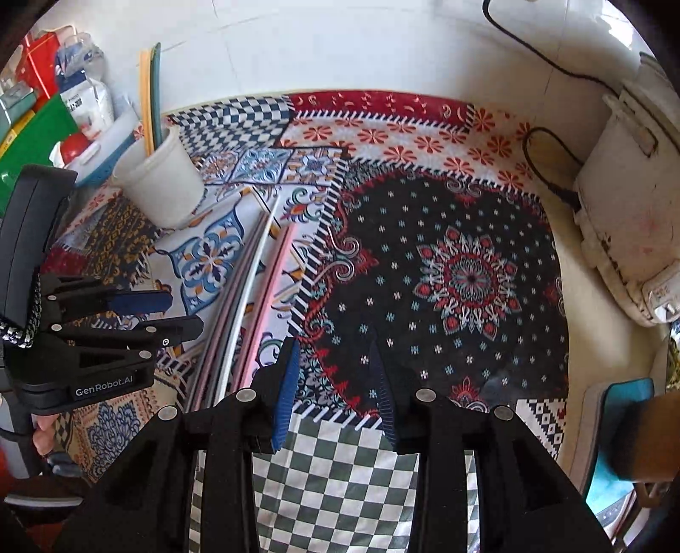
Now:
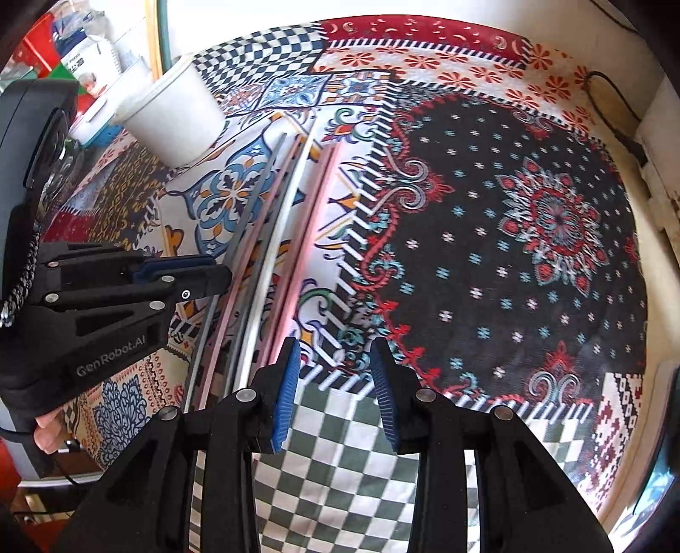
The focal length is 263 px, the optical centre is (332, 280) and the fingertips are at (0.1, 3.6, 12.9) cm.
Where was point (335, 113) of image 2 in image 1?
[292, 192]
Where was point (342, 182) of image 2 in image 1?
[293, 257]
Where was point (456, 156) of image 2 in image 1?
[385, 232]
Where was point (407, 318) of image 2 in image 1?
[336, 361]
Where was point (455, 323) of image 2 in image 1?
[372, 364]
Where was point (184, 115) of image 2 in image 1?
[172, 188]
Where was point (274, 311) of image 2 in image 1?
[242, 355]
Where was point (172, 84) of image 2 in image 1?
[164, 160]
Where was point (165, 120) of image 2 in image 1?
[158, 192]
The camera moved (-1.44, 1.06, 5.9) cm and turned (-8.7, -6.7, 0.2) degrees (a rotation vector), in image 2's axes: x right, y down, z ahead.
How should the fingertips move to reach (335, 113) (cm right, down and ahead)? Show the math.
Same point in image 1: (292, 192)
Lens distortion: too large to triangulate
Depth ~ 19.0 cm
Right of the camera ~ 0.3 cm
Down from the camera ~ -14.2 cm
From the fingertips = (right, down, depth) - fingertips = (0.3, -14.2, 19.0) - (0.1, 3.6, 12.9) = (0.2, -17.8, 6.1) cm
Between the fingers? no
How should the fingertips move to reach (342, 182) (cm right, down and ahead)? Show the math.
Same point in image 1: (293, 257)
Lens distortion: too large to triangulate
Depth ~ 16.7 cm
Right of the camera ~ 0.7 cm
Down from the camera ~ -6.6 cm
From the fingertips = (right, down, depth) - fingertips = (0.7, -6.6, 16.7) - (0.1, 3.6, 12.9) = (0.6, -10.2, 3.8) cm
Between the fingers? no
